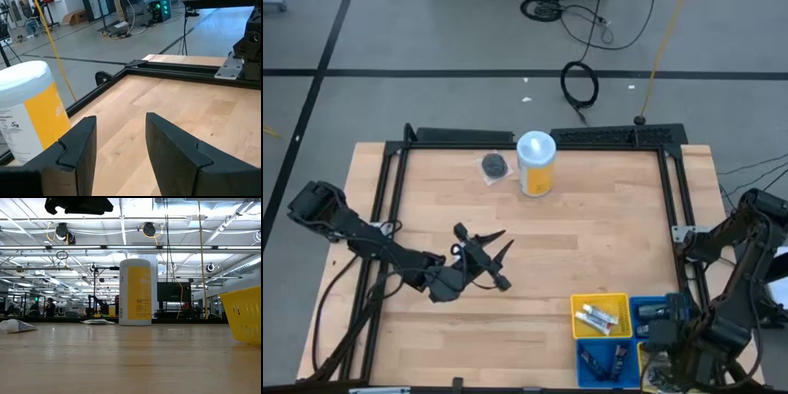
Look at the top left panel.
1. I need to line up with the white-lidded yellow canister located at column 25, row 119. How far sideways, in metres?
0.114 metres left
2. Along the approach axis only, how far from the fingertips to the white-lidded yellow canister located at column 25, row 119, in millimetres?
Approximately 173 millimetres
